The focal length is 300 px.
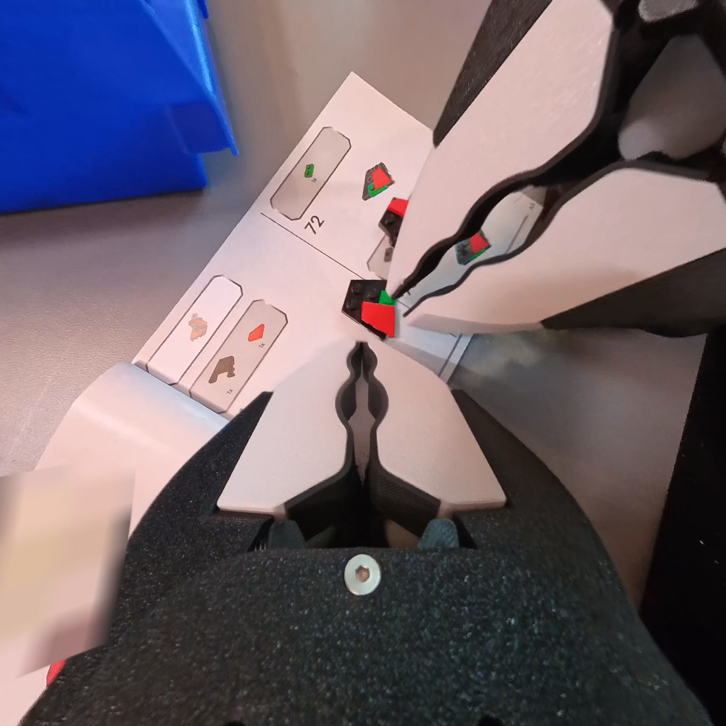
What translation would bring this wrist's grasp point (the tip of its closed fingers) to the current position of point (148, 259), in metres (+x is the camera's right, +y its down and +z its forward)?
(-0.098, -0.039, -0.005)

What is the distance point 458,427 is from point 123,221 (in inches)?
6.64

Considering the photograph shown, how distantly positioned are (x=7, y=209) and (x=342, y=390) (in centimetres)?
16.5

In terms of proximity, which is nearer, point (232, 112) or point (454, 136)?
point (454, 136)

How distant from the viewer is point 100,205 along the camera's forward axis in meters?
0.14

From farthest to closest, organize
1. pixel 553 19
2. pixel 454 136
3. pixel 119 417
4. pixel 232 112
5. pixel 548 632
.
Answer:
pixel 232 112 → pixel 119 417 → pixel 454 136 → pixel 553 19 → pixel 548 632

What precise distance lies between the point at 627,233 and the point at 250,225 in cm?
14.4

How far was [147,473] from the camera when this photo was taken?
0.13 metres

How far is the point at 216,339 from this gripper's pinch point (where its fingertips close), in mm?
67

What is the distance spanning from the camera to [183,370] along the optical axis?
0.14 metres

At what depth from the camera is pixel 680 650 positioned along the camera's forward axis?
14.4 cm

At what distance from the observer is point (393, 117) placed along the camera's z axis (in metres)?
0.17

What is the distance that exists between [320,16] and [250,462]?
23.0 centimetres

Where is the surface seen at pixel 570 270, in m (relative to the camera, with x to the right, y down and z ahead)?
(0.055, -0.024, 0.081)

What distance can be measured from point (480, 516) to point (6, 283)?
0.20 metres

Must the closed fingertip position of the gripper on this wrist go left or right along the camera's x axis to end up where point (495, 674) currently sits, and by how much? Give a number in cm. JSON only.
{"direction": "right", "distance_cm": 1.8}

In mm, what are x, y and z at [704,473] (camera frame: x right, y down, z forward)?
(180, 59, 161)

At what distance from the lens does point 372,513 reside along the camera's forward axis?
0.14 meters

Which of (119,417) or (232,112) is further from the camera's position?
(232,112)

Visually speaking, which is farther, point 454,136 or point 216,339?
point 216,339

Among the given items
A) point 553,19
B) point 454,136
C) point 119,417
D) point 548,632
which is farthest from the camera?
point 119,417

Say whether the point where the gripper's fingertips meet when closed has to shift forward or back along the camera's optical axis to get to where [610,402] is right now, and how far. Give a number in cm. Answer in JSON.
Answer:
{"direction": "forward", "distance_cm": 2.1}

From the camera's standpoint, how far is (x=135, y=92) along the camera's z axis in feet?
0.30

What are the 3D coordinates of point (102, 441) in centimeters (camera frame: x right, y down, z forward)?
(-10.8, 3.2, 12.6)

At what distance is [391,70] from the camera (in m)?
0.17

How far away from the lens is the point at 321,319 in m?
0.15
